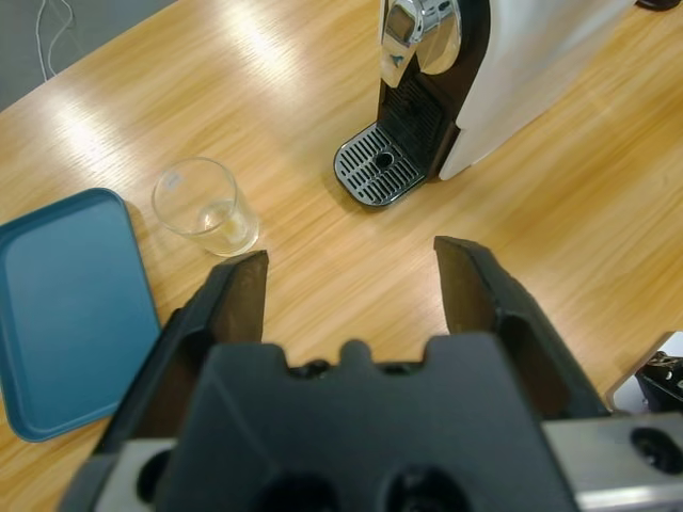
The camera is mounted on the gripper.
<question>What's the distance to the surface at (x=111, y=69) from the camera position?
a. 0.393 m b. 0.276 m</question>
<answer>a</answer>
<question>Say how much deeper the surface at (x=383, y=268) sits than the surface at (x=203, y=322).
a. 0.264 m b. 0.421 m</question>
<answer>a</answer>
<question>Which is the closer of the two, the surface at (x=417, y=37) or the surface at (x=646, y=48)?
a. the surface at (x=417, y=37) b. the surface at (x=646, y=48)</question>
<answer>a</answer>
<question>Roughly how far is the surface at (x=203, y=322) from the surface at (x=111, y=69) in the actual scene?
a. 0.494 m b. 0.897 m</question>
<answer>a</answer>
